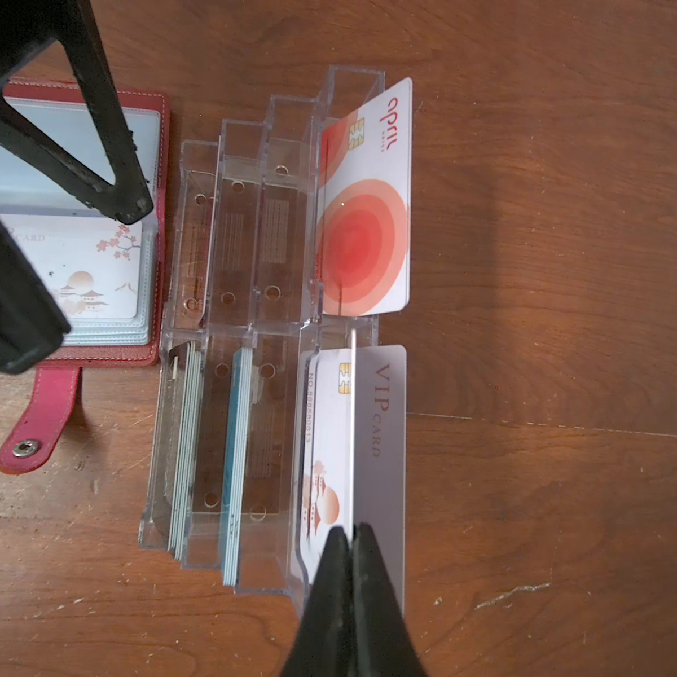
1. Which one is farther, camera-wise: the blossom-printed white card located at <84, 252> or the red VIP card located at <366, 151>?
a. the blossom-printed white card
b. the red VIP card
a. the blossom-printed white card
2. So how far away from us is the red card holder located at <27, 447> in this picture?
a. 4.2 centimetres
b. 18.7 centimetres
c. 2.0 centimetres
d. 8.8 centimetres
b. 18.7 centimetres
3. how long the red VIP card located at <366, 151> in real life
a. 8.7 centimetres
b. 13.8 centimetres
c. 21.8 centimetres
d. 34.4 centimetres
a. 8.7 centimetres
